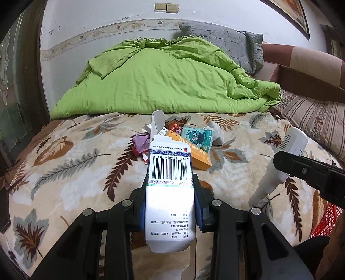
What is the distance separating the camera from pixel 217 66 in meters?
0.653

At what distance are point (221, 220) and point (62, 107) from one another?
712 mm

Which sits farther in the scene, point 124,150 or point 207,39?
point 207,39

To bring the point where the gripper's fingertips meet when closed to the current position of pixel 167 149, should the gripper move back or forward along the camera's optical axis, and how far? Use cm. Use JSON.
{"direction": "back", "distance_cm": 2.7}

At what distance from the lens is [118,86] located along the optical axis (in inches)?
19.83

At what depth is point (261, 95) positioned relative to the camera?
0.565 metres

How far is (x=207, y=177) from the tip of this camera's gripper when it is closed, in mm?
134

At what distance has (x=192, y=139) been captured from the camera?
0.302 metres

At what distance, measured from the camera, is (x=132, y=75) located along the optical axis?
520 millimetres

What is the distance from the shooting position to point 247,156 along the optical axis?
0.940ft

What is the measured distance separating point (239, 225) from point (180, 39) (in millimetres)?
929

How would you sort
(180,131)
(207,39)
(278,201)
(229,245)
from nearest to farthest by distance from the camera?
(229,245), (278,201), (180,131), (207,39)

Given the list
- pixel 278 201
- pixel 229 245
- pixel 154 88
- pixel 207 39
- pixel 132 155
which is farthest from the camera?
pixel 207 39

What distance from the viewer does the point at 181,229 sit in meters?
0.073

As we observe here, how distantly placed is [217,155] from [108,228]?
0.286 meters

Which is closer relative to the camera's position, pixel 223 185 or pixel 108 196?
pixel 108 196

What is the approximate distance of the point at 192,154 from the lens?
0.802ft

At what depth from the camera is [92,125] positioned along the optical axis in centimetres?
42.0

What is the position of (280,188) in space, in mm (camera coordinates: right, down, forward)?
(224, 92, 192)

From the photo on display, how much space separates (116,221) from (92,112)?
560 mm

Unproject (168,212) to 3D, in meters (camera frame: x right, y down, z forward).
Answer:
(-0.002, 0.045, 0.078)

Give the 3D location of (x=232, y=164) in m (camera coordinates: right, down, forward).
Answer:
(0.136, 0.047, 0.274)

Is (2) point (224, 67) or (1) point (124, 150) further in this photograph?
(2) point (224, 67)

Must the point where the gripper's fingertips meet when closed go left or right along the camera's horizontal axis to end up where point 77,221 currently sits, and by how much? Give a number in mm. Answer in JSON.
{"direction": "left", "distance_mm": 56}

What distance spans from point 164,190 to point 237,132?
0.356m

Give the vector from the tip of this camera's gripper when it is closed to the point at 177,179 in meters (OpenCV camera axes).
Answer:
(0.004, -0.009, -0.038)

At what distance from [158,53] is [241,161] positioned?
27.15 inches
